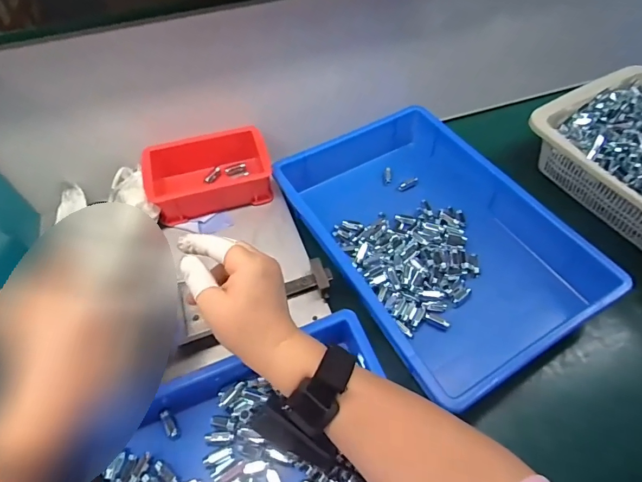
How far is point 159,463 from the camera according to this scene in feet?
1.29

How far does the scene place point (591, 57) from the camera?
2.218 feet

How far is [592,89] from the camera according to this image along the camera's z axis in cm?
55.6

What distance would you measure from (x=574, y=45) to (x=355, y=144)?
460 mm

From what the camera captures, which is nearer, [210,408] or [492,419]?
[210,408]

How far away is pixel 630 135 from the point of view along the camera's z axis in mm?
496

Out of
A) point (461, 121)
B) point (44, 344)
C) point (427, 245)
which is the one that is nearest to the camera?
point (44, 344)

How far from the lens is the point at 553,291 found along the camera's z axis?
17.14 inches

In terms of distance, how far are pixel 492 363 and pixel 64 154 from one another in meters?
0.54

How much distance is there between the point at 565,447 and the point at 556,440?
1.1 centimetres

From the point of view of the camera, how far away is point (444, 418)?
313mm

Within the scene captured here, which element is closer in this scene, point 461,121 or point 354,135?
point 354,135

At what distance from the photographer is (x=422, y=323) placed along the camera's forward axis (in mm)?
456

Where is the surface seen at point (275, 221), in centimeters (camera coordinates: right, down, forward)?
(-5.7, -2.5, 54.0)

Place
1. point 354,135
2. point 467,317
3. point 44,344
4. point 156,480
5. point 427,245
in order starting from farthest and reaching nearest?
point 354,135 → point 427,245 → point 467,317 → point 156,480 → point 44,344

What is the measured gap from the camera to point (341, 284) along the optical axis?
0.48 meters

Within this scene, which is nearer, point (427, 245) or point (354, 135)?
point (427, 245)

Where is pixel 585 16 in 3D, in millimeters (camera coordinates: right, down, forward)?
(459, -389, 688)

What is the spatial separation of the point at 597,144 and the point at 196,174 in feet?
1.72

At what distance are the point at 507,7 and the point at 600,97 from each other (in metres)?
0.18

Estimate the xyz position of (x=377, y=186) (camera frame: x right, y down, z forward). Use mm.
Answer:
(81, -77, 585)

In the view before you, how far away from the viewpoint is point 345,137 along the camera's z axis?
0.57 m

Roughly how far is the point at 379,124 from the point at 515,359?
0.36 metres
